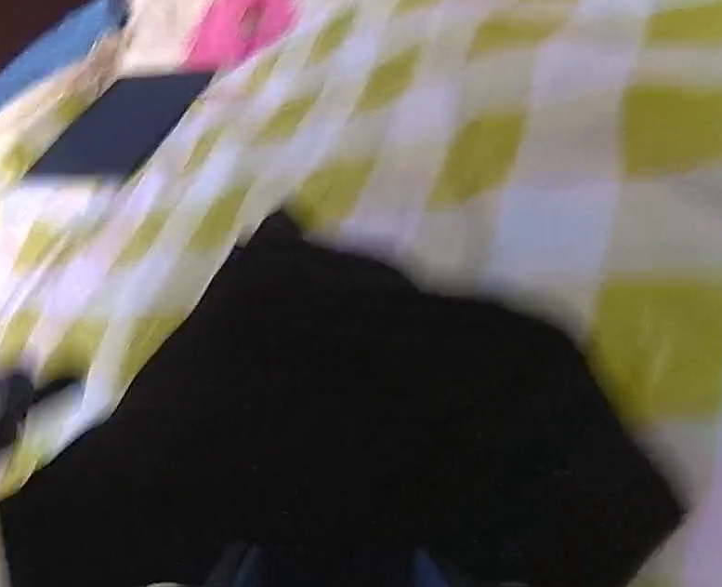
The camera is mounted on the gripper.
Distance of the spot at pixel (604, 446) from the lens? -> 18.4 cm
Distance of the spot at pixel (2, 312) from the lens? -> 62.9 cm
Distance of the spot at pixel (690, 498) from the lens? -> 18.0 cm
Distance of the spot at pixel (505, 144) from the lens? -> 33.8 cm
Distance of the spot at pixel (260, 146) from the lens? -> 53.8 cm
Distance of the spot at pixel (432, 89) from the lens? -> 42.1 cm
